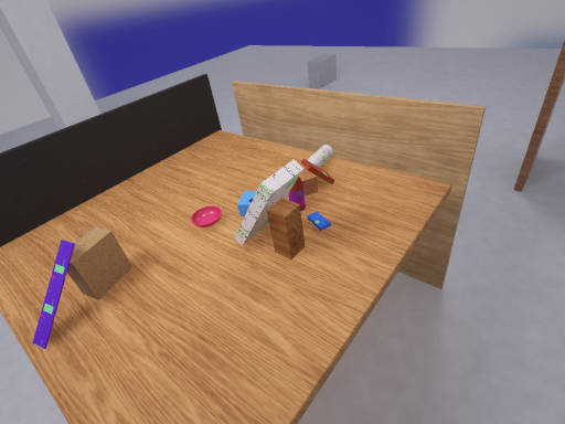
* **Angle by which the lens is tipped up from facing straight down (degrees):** 54°
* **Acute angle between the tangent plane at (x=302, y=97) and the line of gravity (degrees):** 0°
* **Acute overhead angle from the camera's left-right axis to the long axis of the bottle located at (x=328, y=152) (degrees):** 56°
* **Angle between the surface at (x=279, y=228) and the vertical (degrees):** 0°
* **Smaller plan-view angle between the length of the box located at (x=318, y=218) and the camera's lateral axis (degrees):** 62°
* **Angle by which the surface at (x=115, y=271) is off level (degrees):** 90°
